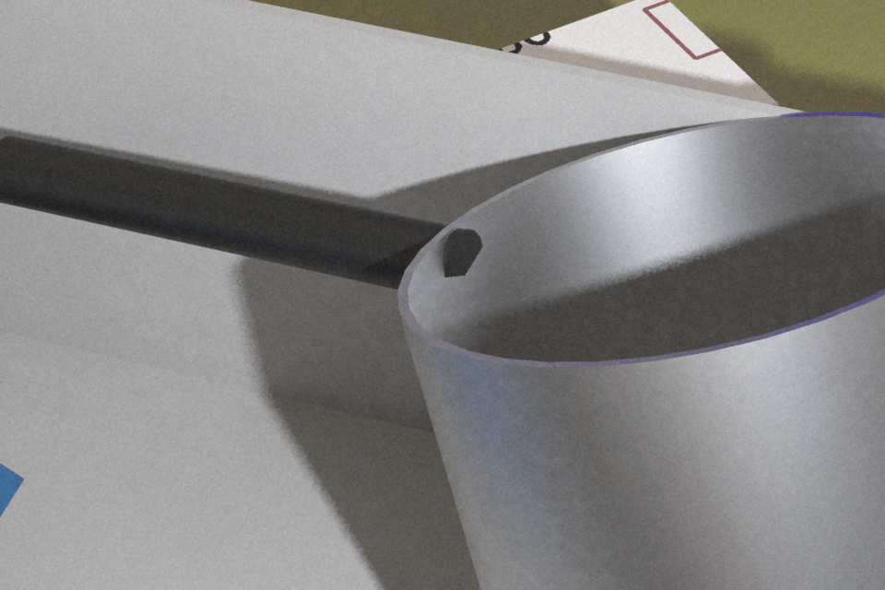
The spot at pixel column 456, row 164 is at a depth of 96.4 centimetres.
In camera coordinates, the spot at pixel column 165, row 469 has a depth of 103.6 centimetres.
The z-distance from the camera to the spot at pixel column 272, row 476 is 103.3 centimetres.
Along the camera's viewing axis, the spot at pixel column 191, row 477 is 103.4 centimetres out.
